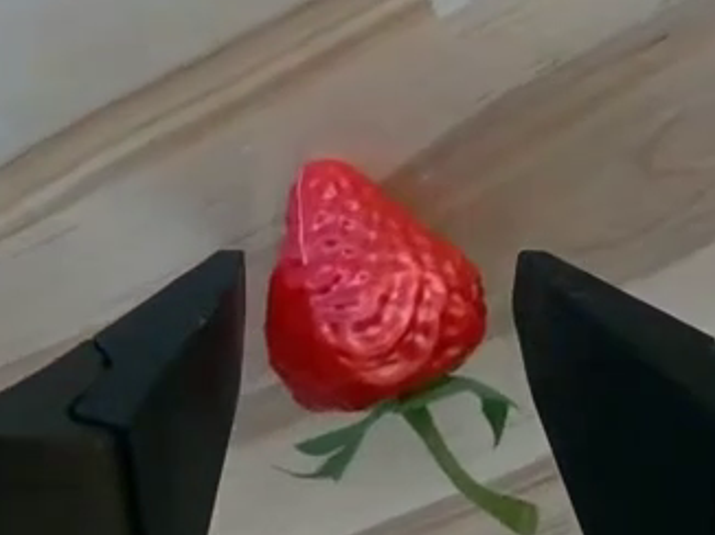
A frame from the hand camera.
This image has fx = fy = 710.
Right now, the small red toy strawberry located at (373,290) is 1.7 centimetres from the gripper tips.
